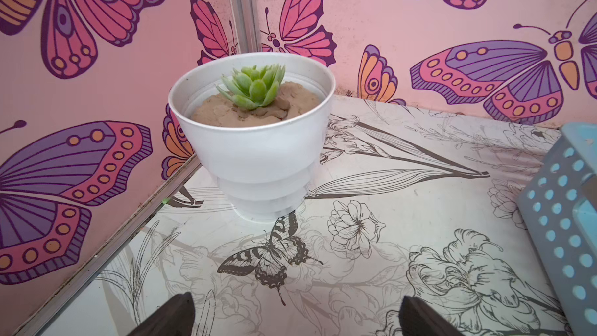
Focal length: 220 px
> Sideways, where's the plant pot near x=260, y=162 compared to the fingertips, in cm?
2.6cm left
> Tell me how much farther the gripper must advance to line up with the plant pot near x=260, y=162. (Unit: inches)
About 3.2in
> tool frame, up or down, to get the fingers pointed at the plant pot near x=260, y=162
Up
